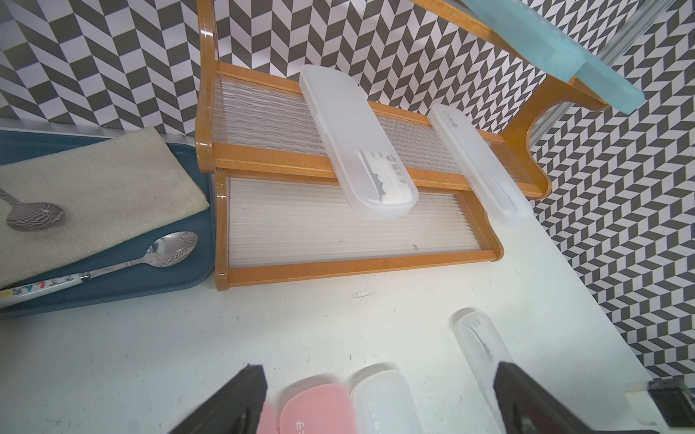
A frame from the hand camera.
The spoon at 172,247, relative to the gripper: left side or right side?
Left.

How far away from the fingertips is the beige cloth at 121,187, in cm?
37.3 cm.

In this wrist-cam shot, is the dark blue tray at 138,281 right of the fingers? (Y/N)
N.

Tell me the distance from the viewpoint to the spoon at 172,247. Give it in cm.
28.0 cm.

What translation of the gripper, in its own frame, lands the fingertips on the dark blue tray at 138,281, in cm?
Left 24.9 cm; down 7.7 cm; forward 15.1 cm.

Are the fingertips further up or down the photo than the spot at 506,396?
Up.

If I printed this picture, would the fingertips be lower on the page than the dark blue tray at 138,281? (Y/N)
Y.

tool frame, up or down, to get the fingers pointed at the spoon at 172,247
Down.

